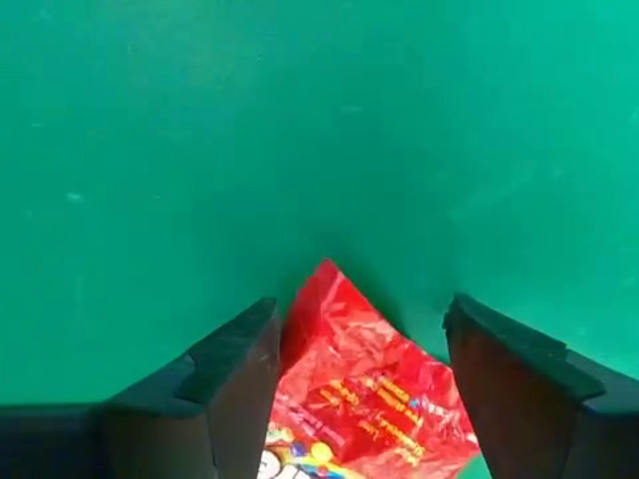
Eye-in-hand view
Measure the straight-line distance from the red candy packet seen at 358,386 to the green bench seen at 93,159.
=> 90mm
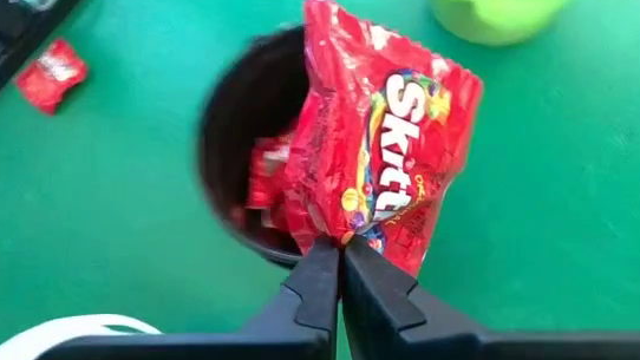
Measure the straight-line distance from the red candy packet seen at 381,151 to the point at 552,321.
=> 236mm
